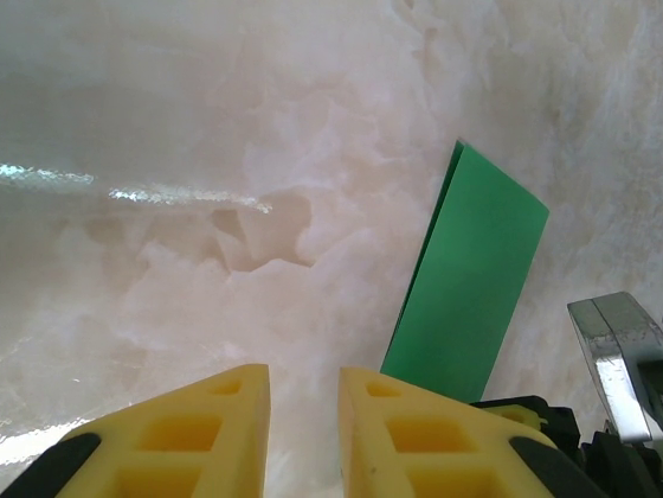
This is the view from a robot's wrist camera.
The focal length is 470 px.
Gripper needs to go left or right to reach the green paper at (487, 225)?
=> Horizontally, the green paper at (487, 225) is offset from the gripper to the right.
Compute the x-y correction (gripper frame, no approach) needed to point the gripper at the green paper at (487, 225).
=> Aligning the claw with the green paper at (487, 225) in the tool frame takes 9.7 centimeters right and 4.1 centimeters down.
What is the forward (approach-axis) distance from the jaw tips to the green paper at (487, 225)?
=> Projected onto the approach axis, the distance from the fingertips to the green paper at (487, 225) comes to 15.3 centimeters.
